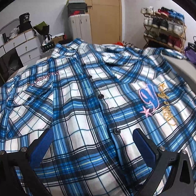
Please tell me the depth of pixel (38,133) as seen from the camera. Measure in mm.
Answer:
126mm
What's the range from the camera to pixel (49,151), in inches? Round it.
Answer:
4in
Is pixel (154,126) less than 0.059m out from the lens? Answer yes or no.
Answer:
No
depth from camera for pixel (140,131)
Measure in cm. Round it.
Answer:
9cm
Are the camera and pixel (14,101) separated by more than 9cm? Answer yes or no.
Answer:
Yes
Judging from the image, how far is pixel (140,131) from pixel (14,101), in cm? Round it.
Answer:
28cm
